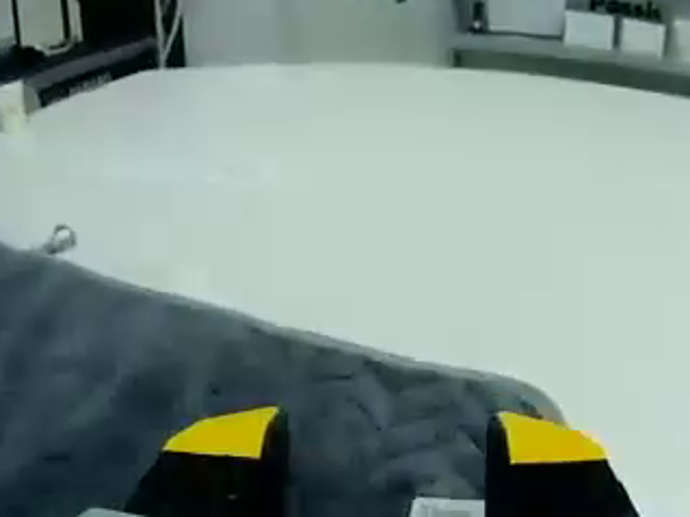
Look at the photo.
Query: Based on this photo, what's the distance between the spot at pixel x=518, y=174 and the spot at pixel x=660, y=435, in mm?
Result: 290
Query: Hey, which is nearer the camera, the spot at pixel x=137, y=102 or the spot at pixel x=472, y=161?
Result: spot at pixel x=472, y=161
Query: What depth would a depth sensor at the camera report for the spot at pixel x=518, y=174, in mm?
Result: 397
